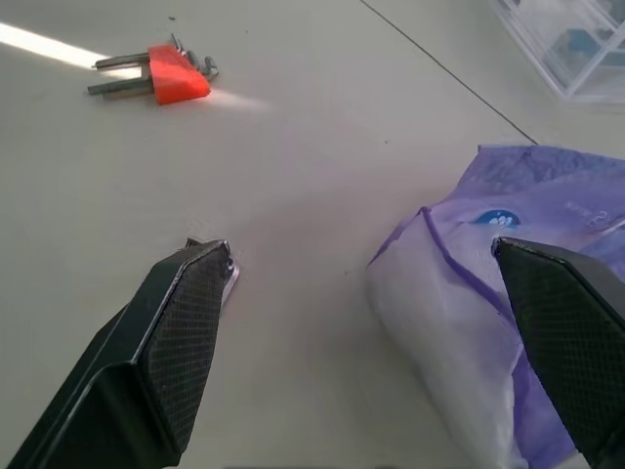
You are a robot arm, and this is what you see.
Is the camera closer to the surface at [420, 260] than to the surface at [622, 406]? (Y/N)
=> N
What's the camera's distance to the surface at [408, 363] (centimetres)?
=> 15.1
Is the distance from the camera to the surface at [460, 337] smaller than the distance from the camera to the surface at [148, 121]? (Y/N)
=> Y
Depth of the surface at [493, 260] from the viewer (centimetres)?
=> 12.1
